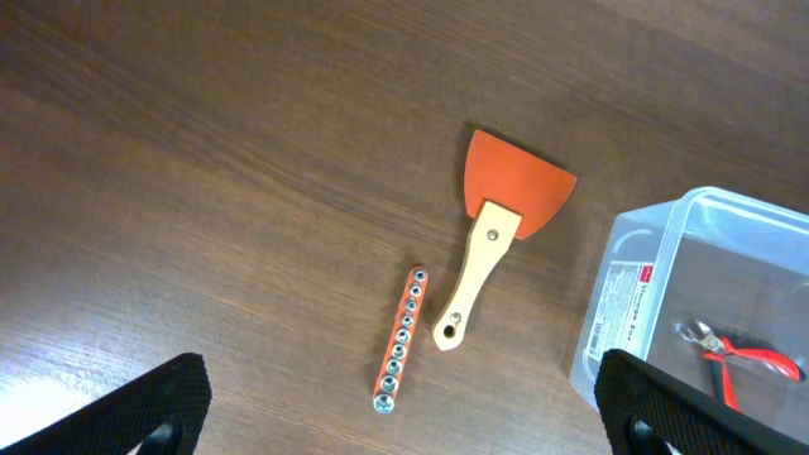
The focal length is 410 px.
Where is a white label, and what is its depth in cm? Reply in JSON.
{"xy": [622, 314], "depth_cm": 30.2}
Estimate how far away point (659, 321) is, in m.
0.37
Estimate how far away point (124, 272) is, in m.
0.34
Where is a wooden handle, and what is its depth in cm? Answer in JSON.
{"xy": [496, 225], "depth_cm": 34.6}
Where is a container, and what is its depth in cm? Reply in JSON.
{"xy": [705, 259], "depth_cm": 37.3}
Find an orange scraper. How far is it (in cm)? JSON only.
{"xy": [518, 188], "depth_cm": 35.1}
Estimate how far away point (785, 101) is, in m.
0.39
